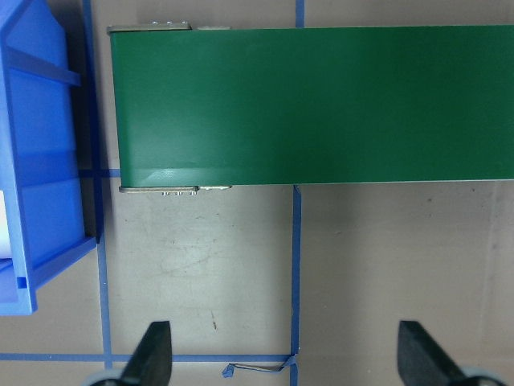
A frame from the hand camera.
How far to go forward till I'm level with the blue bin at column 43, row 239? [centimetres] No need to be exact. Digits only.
20
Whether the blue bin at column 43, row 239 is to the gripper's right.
no
